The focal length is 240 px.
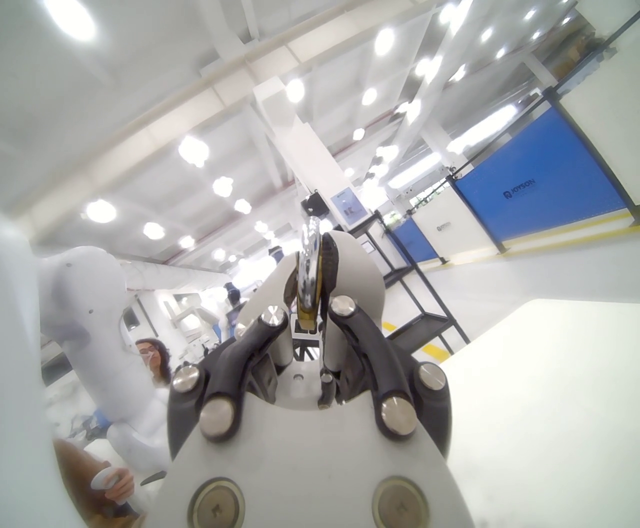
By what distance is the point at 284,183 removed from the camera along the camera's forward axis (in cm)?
576.5

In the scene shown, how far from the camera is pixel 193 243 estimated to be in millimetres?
5703

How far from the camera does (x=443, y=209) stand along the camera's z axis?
3584 millimetres

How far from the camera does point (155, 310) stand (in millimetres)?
4911

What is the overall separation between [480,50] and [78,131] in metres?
6.880

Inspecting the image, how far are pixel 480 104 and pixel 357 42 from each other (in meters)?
4.516

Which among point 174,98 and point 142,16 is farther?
point 174,98

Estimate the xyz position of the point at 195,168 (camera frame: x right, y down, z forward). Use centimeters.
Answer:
(-203.3, -141.0, 396.3)

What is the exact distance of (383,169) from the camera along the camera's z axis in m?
6.203

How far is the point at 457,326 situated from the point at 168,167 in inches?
166.49

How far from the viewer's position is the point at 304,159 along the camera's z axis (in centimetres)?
354.9

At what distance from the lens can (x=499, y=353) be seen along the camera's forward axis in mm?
475

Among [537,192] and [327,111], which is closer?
[537,192]

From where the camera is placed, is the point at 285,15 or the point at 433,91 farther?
the point at 433,91

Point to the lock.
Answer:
(307,297)

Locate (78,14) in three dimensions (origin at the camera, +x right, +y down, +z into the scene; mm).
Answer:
(-2158, -2153, 1836)

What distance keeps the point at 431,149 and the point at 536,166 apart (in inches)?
174.46

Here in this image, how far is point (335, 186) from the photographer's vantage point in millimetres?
3462
